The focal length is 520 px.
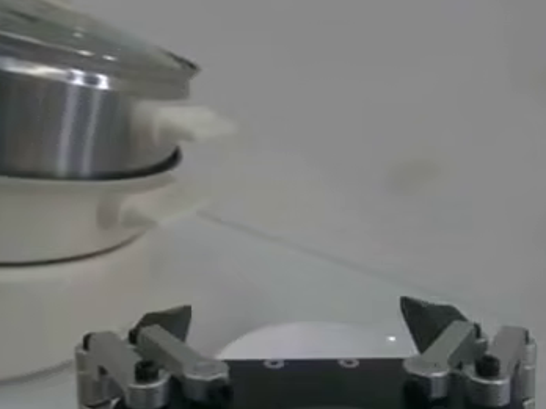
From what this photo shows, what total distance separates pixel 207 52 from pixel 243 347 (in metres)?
0.436

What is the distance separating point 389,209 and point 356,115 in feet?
0.437

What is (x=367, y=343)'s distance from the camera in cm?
47.9

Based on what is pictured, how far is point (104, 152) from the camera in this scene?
0.314 m

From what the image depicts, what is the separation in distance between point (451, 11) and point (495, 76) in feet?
0.316

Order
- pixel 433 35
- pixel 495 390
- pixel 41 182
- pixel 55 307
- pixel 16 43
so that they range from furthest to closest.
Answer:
pixel 433 35, pixel 55 307, pixel 41 182, pixel 16 43, pixel 495 390

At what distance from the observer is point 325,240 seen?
0.717 metres

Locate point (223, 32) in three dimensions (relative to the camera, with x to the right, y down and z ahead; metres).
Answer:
(-0.067, -0.232, 0.691)

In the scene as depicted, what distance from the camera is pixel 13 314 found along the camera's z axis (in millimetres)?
321

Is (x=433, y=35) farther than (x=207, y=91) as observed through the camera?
No

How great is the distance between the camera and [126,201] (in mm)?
333

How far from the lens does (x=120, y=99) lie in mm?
311

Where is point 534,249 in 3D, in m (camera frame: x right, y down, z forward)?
(0.342, 0.059, 0.673)

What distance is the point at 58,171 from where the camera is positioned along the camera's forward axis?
0.971 feet

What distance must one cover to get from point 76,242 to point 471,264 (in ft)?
1.753

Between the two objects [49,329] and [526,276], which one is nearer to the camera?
[49,329]

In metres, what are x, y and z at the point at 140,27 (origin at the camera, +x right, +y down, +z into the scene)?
(-0.182, -0.244, 0.704)

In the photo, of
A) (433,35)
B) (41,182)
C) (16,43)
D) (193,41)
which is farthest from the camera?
(193,41)

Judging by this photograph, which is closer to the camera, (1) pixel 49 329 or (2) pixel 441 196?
(1) pixel 49 329

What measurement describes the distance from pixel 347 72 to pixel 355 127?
72 mm

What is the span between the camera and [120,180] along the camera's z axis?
327mm

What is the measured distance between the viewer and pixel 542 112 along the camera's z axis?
634 mm

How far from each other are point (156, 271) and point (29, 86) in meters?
0.304
